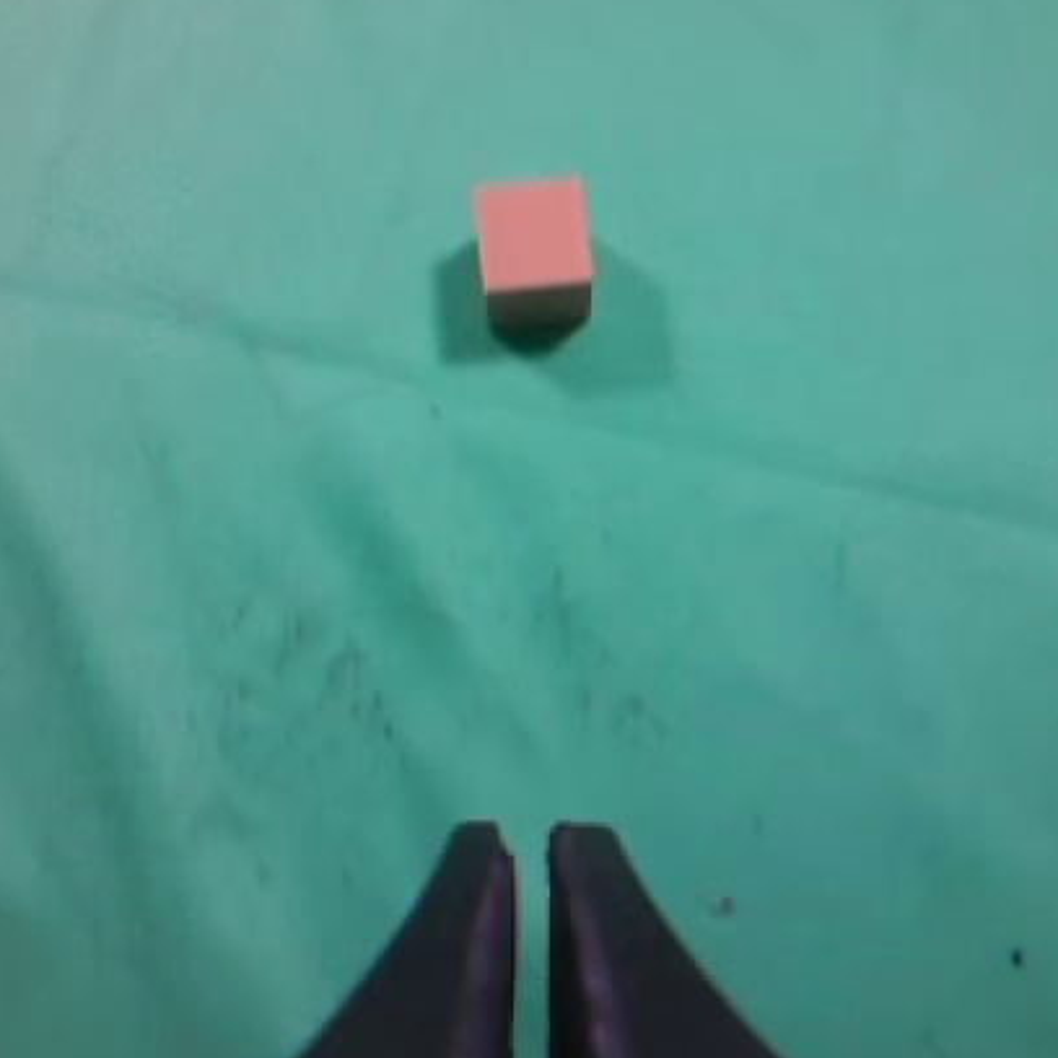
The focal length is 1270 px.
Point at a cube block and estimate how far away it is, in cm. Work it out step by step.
Position in the image: (532, 224)
Edges: (530, 183), (543, 325)
Size in the image = sqrt((543 - 530)**2 + (325 - 183)**2) = 143 px
Real size ~ 4.0 cm
Depth = focal length * real size / size in the image = 1270 * 4.0 / 143 = 35.5 cm
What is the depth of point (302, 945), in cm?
34.5
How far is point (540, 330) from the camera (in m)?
0.380
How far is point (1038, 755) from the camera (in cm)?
35.4
